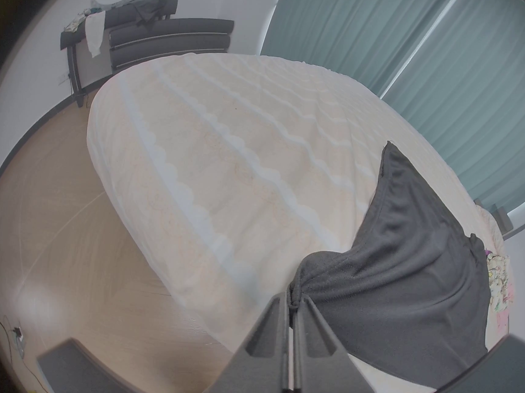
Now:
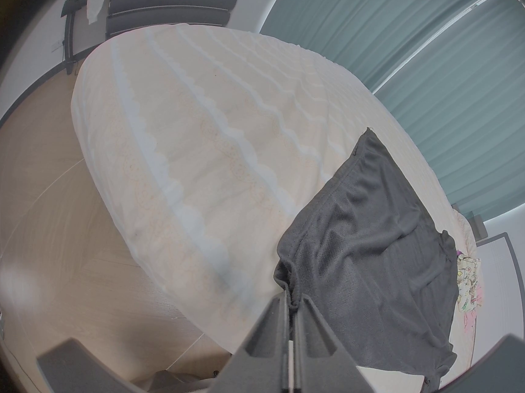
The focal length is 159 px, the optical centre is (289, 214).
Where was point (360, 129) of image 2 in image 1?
[380, 143]
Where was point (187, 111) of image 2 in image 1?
[217, 154]
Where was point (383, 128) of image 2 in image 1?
[400, 136]
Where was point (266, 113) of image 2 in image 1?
[294, 146]
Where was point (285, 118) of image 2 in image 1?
[313, 148]
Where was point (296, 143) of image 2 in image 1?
[328, 174]
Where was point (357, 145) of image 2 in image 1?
[382, 163]
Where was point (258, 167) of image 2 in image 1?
[300, 209]
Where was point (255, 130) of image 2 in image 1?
[288, 168]
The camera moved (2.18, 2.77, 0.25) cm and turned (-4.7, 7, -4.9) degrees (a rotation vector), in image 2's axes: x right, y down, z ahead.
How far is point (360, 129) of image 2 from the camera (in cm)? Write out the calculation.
Same point in image 1: (380, 143)
Lens distortion: too large to triangulate
Depth by eye ≈ 35.1 cm
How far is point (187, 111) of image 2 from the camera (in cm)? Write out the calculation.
Same point in image 1: (217, 154)
Lens distortion: too large to triangulate
Depth by eye ≈ 12.7 cm
